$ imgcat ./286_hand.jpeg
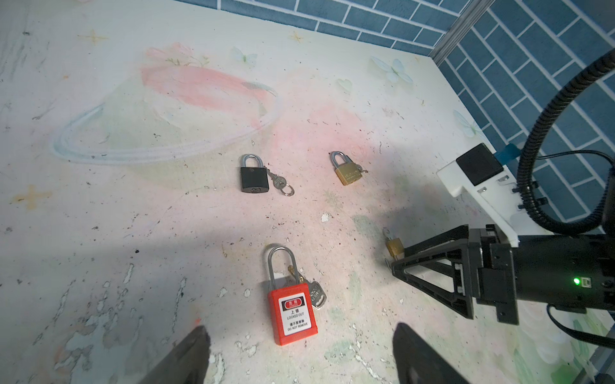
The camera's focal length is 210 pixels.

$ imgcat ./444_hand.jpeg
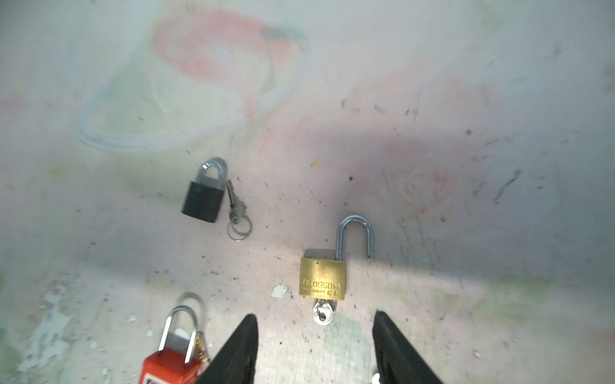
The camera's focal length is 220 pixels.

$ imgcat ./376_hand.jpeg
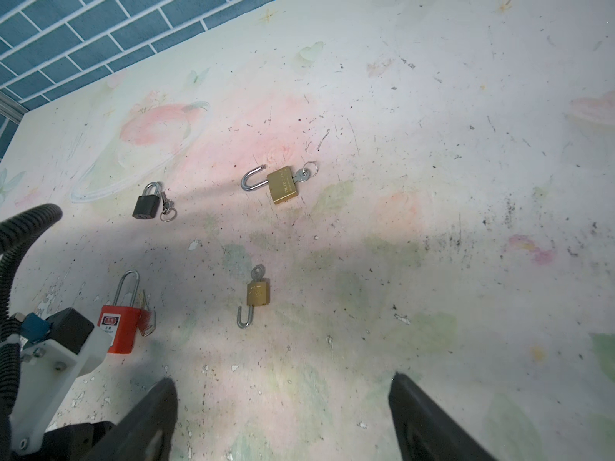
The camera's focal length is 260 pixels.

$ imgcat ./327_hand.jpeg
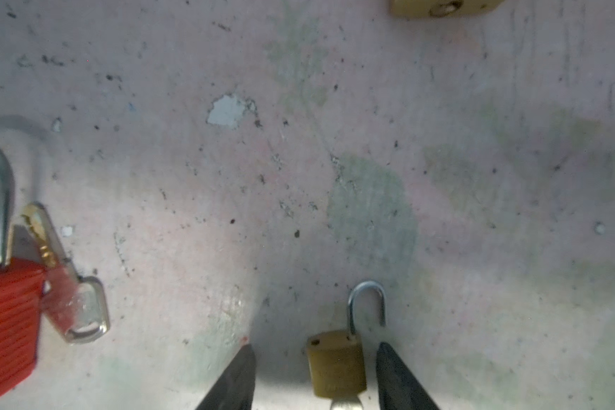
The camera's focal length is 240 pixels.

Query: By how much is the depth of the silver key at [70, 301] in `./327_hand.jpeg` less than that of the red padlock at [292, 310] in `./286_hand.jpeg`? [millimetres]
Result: 113
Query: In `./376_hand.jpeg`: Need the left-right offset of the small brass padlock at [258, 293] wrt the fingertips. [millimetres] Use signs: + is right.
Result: -17
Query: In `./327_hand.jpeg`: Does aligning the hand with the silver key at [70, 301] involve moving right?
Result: No.
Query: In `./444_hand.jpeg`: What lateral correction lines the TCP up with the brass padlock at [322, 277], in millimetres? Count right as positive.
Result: +9
